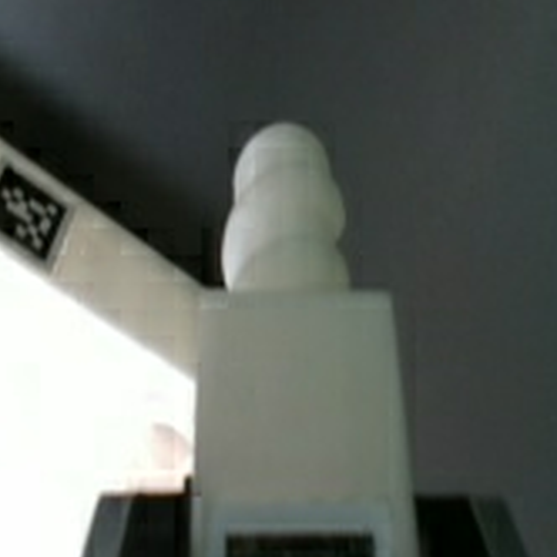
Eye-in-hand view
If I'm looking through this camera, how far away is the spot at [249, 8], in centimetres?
16.0 centimetres

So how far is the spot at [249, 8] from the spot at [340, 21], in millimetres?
28 millimetres

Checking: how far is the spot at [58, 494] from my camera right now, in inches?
8.3 inches

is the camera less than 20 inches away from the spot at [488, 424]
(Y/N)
Y

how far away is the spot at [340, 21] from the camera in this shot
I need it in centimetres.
16.2 centimetres

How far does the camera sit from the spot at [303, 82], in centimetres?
16.7 centimetres

